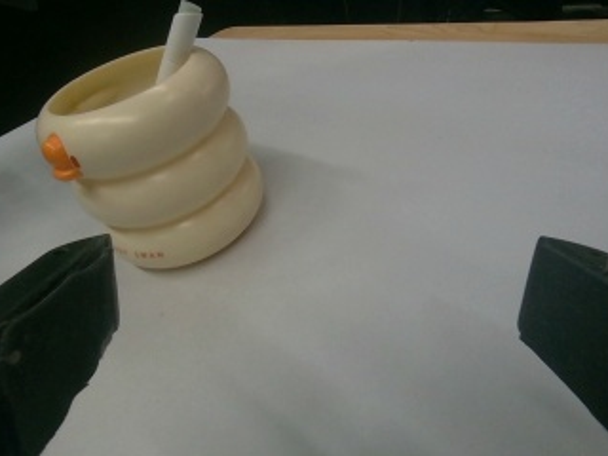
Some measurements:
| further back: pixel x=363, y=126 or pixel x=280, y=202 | pixel x=363, y=126 |
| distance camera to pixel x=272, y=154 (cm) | 31.0 |
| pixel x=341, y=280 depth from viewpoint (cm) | 20.6 |
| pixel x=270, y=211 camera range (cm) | 25.9 |
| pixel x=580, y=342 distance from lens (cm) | 7.5 |
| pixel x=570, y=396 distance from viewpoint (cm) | 14.8 |
